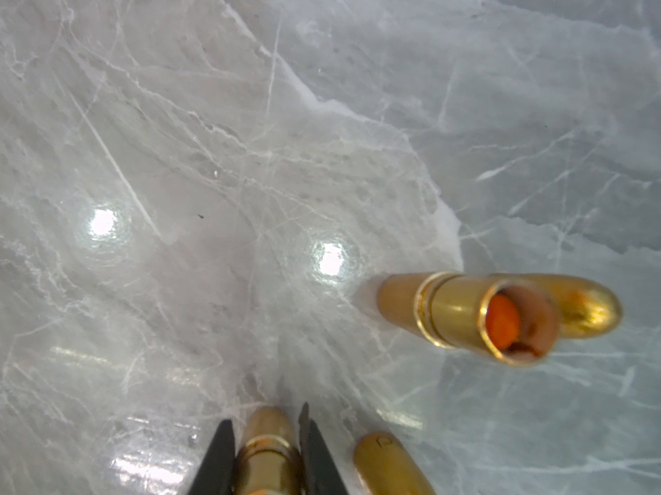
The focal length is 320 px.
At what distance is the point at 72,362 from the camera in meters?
0.105

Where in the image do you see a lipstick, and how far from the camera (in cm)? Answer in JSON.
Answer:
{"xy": [266, 484], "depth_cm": 6.5}

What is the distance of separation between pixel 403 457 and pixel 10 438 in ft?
0.465

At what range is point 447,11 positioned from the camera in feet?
0.467

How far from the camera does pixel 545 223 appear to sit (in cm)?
14.1

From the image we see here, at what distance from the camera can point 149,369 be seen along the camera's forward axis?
11.0cm

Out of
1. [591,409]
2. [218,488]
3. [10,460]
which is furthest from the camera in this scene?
[591,409]

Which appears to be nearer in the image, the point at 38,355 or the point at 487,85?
the point at 38,355

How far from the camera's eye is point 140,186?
0.377 ft

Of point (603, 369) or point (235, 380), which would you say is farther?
point (603, 369)

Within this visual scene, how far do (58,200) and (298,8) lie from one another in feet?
0.391

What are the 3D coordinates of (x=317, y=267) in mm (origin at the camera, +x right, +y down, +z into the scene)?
(-6, 7, 125)

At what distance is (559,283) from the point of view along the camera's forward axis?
10.8 cm

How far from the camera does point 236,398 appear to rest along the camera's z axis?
11.5cm

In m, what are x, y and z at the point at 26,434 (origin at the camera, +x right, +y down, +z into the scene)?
(-0.113, 0.066, 0.100)

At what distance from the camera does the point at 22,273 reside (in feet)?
0.341

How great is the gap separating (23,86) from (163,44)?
59 millimetres

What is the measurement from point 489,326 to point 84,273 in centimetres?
13.1
